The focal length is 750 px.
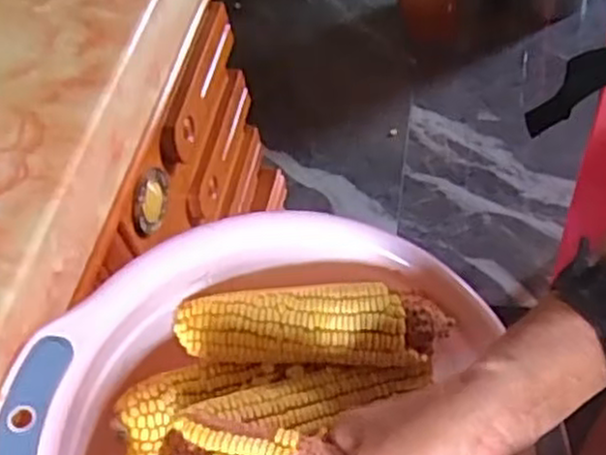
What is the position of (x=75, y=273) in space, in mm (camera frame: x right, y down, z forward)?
(-128, 26, 458)

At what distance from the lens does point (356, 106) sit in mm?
1272

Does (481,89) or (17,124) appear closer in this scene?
(17,124)

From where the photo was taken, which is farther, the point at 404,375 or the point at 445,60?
the point at 445,60

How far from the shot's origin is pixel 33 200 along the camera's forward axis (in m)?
0.44

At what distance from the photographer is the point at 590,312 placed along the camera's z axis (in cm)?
37.6

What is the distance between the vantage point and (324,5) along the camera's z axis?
1.43 metres

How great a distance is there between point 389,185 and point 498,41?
1.303 feet

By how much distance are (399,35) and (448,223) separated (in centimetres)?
39.3

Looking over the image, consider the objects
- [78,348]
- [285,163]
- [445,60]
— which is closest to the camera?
[78,348]

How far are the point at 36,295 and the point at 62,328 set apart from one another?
2.3 centimetres

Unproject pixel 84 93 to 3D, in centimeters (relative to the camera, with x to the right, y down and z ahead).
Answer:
(-13.0, -8.2, 47.8)

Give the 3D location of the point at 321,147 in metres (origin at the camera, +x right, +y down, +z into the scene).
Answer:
(0.031, -0.122, 1.149)

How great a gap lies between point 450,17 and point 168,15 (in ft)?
2.67

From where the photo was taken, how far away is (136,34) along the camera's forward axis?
19.66 inches

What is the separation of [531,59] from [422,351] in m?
0.91

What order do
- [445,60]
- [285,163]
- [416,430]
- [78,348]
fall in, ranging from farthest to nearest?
[445,60] > [285,163] > [78,348] > [416,430]

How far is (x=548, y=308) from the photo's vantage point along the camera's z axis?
1.263 feet

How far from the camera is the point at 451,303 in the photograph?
1.583 ft

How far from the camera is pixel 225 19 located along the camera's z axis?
0.75 metres

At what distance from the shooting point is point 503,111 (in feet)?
3.85

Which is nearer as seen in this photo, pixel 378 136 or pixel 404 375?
pixel 404 375

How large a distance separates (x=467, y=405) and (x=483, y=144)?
2.703 ft
